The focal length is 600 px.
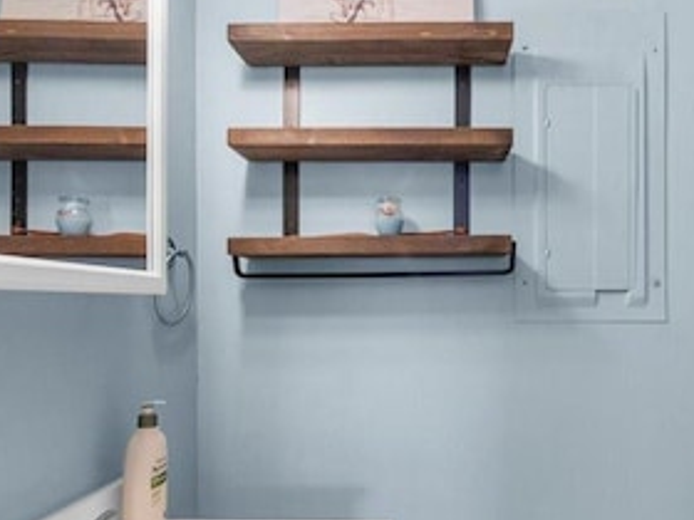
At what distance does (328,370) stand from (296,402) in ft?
0.35

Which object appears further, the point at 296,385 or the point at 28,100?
the point at 296,385

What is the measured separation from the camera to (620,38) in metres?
1.35

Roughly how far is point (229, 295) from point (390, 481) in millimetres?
571

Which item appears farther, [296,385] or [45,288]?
[296,385]

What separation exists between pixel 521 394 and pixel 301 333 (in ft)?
1.74

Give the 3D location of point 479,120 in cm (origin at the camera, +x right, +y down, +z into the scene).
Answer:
(32, -32, 138)

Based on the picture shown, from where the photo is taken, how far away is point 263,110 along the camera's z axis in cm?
147

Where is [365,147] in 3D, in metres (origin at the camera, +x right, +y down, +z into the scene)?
(0.05, -0.23, 1.28)

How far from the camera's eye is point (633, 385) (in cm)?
129

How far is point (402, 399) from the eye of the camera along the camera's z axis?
4.48 ft

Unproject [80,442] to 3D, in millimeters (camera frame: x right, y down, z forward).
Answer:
(-411, 298, 1027)

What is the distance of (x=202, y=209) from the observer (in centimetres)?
149

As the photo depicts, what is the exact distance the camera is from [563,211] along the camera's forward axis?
1.34 meters

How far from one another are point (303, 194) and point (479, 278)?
45 centimetres

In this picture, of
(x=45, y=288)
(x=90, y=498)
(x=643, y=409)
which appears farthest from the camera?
(x=643, y=409)

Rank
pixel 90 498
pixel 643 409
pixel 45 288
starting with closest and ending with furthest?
pixel 45 288 < pixel 90 498 < pixel 643 409

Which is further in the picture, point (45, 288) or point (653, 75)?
point (653, 75)

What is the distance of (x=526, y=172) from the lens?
4.43ft

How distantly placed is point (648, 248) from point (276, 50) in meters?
0.94

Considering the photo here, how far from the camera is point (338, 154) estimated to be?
4.38 ft

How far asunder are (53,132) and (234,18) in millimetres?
767

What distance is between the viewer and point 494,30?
1.23 m
